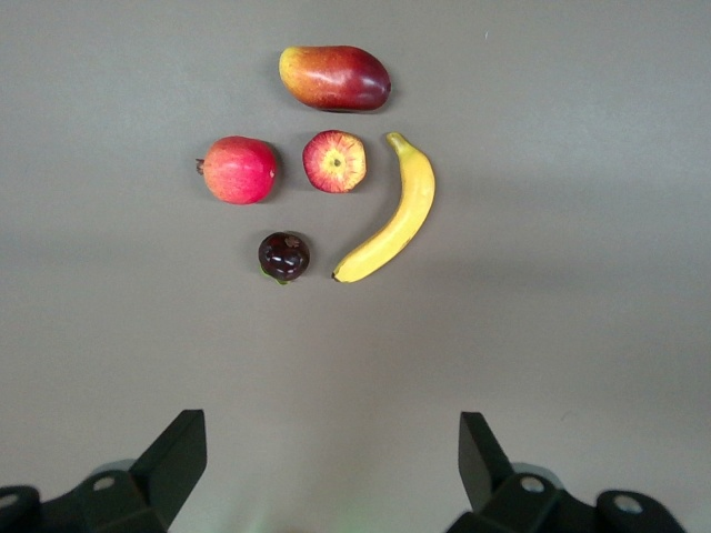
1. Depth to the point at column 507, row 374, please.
61.2 cm.
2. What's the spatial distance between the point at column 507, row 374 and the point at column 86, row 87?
65.0 cm.
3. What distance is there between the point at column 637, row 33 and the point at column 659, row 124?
10.9 cm.
